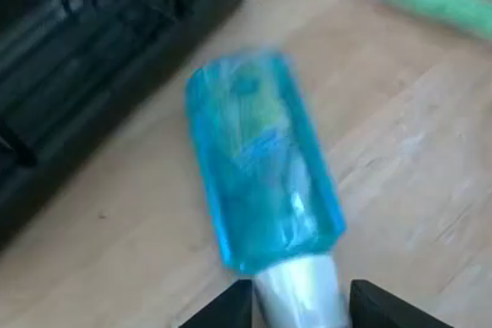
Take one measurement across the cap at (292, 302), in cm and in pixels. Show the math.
Physical span ≈ 2.1 cm
Edge pixels: (262, 311), (337, 289)
Span in the image = √((337 − 262)² + (311 − 289)²) = 78 px
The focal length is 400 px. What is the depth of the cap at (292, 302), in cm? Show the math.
Distance from the camera = focal length × physical span / span in the image = 400 × 2.1 / 78 = 10.8 cm
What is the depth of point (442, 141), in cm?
14.1
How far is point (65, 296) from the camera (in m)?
0.114
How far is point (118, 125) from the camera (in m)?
0.136
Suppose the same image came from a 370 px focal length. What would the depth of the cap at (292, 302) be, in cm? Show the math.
Distance from the camera = focal length × physical span / span in the image = 370 × 2.1 / 78 = 10.0 cm
